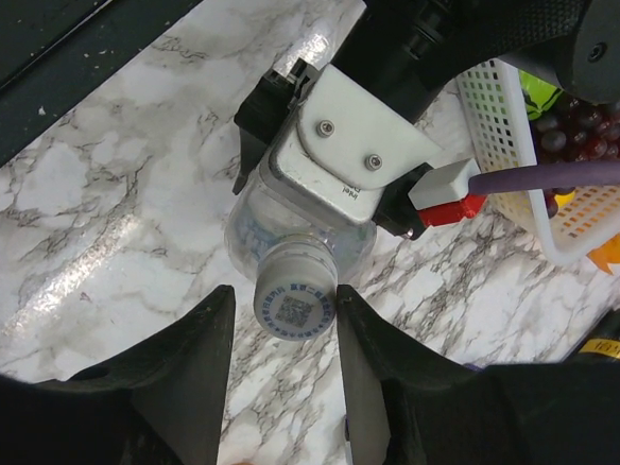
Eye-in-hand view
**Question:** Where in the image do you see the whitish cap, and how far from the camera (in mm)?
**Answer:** column 294, row 302, 144 mm

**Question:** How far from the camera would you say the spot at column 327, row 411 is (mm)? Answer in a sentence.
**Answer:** The scene depth at the spot at column 327, row 411 is 469 mm.

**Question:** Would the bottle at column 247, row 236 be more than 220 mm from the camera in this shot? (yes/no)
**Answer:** no

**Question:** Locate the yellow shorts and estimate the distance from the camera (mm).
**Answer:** I can't find the yellow shorts in this picture.

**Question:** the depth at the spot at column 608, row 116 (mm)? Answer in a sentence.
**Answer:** The scene depth at the spot at column 608, row 116 is 375 mm.

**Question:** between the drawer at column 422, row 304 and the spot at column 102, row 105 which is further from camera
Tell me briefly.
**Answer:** I can't see the drawer here.

